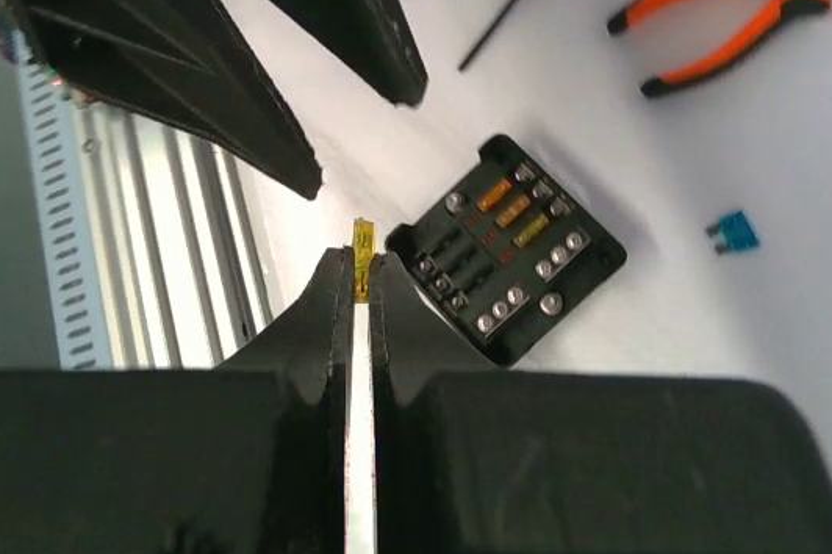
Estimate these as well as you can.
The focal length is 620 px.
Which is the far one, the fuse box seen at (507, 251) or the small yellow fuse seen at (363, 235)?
I think the fuse box.
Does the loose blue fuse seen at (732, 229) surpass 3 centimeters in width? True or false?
False.
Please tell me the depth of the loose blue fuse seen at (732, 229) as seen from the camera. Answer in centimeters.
29.2 centimeters or so.
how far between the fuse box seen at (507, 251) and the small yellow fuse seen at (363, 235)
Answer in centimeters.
The distance is about 17.3 centimeters.
